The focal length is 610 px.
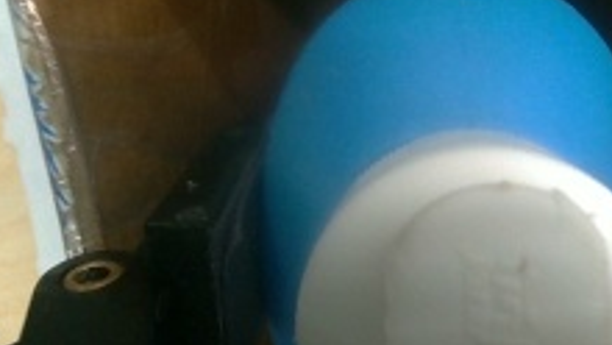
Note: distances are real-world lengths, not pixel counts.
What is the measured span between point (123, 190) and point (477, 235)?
59 mm

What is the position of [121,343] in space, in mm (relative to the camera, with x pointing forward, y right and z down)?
(66, -19, 17)

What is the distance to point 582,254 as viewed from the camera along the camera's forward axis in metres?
0.055

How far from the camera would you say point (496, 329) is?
5.7cm

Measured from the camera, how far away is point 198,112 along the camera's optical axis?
0.407 feet

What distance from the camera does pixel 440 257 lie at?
2.29 inches

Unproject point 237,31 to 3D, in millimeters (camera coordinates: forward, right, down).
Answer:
(158, -17, -37)

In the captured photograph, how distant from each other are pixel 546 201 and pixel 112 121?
0.235 ft

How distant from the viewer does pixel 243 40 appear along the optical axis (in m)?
0.162

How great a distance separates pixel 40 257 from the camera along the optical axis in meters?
0.303

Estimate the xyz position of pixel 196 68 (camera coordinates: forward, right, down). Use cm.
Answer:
(13.3, -2.3, -2.3)

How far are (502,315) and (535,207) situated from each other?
11mm

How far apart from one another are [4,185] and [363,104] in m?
0.270

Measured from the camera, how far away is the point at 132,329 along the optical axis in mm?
68

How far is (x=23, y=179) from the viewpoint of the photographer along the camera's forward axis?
0.976 feet

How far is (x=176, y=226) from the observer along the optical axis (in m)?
0.074

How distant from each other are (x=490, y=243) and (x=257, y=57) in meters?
0.126

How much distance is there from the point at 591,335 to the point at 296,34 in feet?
0.574
